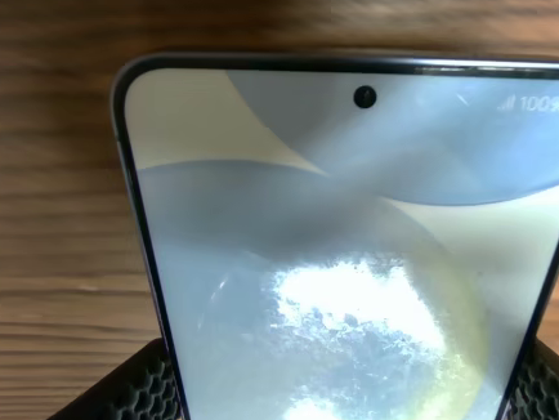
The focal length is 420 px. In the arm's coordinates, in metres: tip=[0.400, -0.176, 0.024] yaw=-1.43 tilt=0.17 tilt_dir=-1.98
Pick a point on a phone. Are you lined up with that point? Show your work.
Phone: at (357, 242)
Going straight down, the gripper lands at: (328, 363)
Error right in the picture ≈ 0.004 m
Error up in the picture ≈ 0.038 m
Picture right, in the arm's axes = (cos(yaw), sin(yaw)) = (cos(-1.43), sin(-1.43)) = (0.140, -0.990)
Picture up, in the arm's axes = (-sin(yaw), cos(yaw)) = (0.990, 0.140)
Move = error right · picture right + error up · picture up = 0.004 · (0.140, -0.990) + 0.038 · (0.990, 0.140) = (0.038, 0.001) m
Target = tip + move = (0.400, -0.176) + (0.038, 0.001) = (0.438, -0.175) m
Length of the move = √(0.038² + 0.001²) = 0.038 m
Lined up (within 0.02 m)? 0.038 ≥ 0.02, so no
